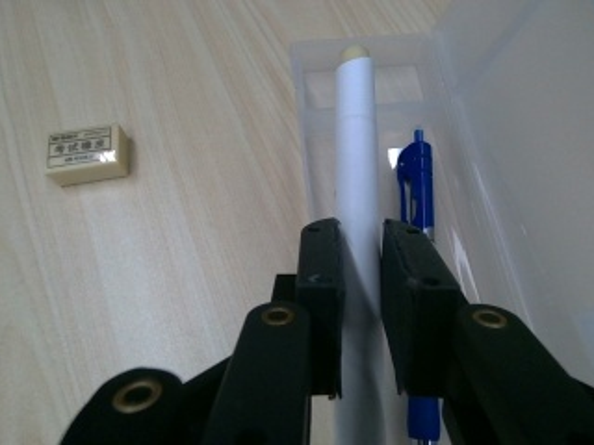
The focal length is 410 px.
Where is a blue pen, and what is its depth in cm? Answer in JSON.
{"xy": [413, 167], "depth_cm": 18.4}
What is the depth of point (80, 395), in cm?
15.3
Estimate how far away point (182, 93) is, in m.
0.209
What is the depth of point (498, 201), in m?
0.168
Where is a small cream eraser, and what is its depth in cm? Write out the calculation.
Pixel: (88, 156)
Opposite edges: (83, 128), (91, 180)
Apparent size = √((91 - 83)² + (180 - 128)²) = 53 px
Physical size ≈ 2.4 cm
Distance = focal length × physical size / apparent size = 410 × 2.4 / 53 = 18.6 cm
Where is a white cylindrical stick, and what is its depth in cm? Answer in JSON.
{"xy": [359, 406], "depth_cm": 7.9}
